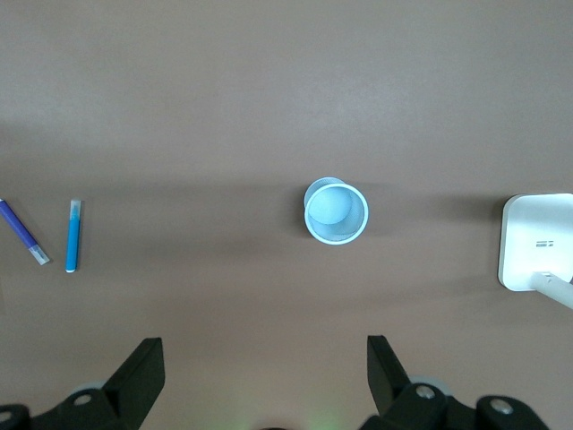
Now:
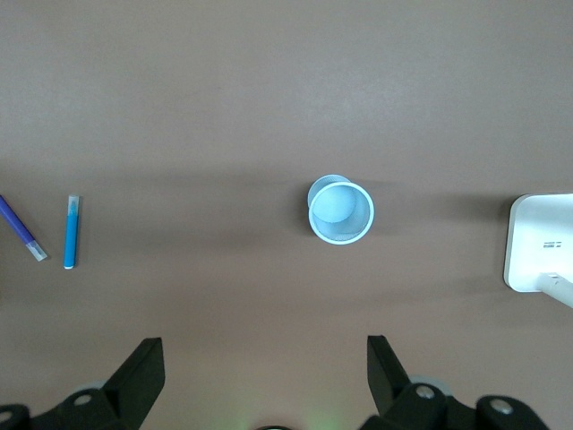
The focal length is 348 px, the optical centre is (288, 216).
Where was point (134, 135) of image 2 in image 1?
[135, 141]
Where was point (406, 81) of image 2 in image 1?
[399, 85]
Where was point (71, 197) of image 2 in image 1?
[73, 201]
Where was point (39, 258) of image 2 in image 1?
[42, 262]
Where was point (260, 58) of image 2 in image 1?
[257, 65]
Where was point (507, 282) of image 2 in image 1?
[501, 281]
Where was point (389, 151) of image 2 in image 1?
[382, 154]
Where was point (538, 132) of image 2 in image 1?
[528, 133]
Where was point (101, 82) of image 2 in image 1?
[103, 90]
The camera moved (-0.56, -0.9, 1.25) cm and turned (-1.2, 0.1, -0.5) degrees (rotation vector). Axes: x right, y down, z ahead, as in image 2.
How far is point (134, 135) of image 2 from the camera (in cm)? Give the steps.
In image 1: (135, 141)
Lens distortion: small
Without the rotation = (135, 141) rotated by (1.2, -0.1, 0.5) degrees = (134, 132)
Shift in y = 132 - 135 = -3 px, too small to triangulate
Depth: about 55.4 cm
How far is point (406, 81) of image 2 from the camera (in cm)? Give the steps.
In image 1: (399, 85)
Lens distortion: small
Without the rotation = (399, 85) rotated by (1.2, -0.1, 0.5) degrees = (400, 78)
Shift in x = 400 - 406 = -6 px, too small to triangulate
Depth: about 52.8 cm
